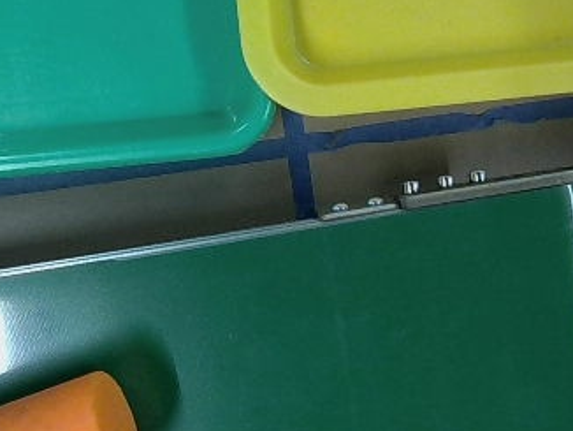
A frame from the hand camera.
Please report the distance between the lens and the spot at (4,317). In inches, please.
13.5 inches, roughly.
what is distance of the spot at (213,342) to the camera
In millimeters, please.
The camera is 342 millimeters from the spot at (213,342).
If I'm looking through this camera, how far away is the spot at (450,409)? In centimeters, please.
About 34.2 centimeters.
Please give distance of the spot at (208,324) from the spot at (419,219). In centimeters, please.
Somewhere around 9.8 centimeters.
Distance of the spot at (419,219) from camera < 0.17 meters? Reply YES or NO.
NO
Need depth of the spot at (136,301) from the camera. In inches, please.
That's 13.4 inches.
